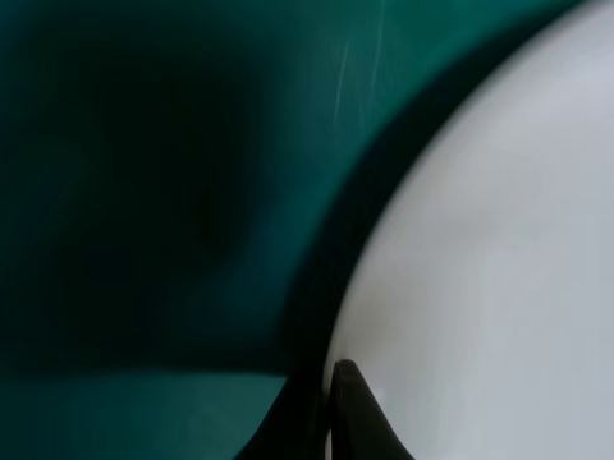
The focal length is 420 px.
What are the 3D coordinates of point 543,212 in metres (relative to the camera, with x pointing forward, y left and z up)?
(0.105, -0.062, 0.005)

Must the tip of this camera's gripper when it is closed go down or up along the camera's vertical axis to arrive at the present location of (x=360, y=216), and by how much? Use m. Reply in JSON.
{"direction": "up", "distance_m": 0.037}

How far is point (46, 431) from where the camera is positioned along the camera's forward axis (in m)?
0.092

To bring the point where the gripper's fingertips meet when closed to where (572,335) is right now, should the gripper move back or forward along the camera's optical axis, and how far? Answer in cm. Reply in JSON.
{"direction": "forward", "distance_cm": 2.1}

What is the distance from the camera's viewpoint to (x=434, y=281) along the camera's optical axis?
10.1 centimetres

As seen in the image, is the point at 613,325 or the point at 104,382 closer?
the point at 104,382

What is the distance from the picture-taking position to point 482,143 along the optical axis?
0.315 ft

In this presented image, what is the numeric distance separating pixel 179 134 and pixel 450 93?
58 millimetres

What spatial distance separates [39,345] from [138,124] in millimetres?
50

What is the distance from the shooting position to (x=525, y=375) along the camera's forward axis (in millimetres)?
116

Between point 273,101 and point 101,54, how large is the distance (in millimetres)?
31

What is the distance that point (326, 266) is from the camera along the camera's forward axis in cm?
9.3

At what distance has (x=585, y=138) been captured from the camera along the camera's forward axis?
0.340ft

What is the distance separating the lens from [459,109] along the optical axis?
0.092 metres

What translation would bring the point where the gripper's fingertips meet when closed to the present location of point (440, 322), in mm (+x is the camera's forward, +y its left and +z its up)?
(9, -30, 10)

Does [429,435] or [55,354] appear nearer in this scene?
[55,354]

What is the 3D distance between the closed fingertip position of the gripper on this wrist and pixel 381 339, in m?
0.017

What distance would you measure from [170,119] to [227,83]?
0.50 inches

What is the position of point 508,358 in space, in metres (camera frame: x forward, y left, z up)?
(0.113, -0.057, -0.036)

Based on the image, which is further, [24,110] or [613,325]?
[613,325]

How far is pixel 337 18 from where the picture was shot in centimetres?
8.1

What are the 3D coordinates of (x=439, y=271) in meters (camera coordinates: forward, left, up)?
(0.101, -0.033, -0.010)

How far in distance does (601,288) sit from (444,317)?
52 millimetres

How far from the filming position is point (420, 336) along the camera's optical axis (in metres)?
0.103
